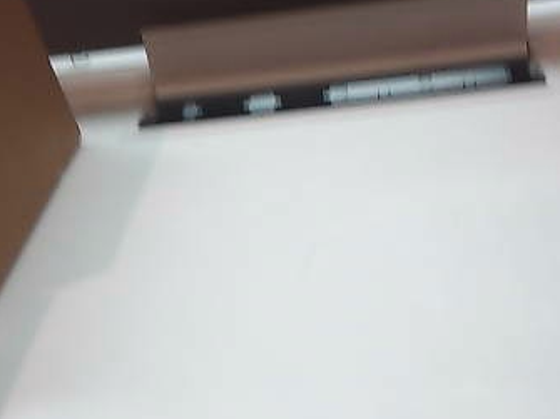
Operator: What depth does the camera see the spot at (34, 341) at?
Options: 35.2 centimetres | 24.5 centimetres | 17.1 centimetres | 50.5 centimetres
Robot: 50.5 centimetres
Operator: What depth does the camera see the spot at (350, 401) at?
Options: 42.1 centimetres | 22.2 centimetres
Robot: 42.1 centimetres
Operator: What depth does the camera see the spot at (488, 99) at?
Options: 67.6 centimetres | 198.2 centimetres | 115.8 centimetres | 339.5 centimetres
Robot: 67.6 centimetres
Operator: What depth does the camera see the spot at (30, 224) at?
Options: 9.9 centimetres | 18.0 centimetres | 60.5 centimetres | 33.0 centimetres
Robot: 60.5 centimetres
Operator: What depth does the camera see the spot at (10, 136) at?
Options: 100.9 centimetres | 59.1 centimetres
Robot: 59.1 centimetres
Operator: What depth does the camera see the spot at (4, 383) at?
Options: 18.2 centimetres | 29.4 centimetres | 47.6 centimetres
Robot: 47.6 centimetres
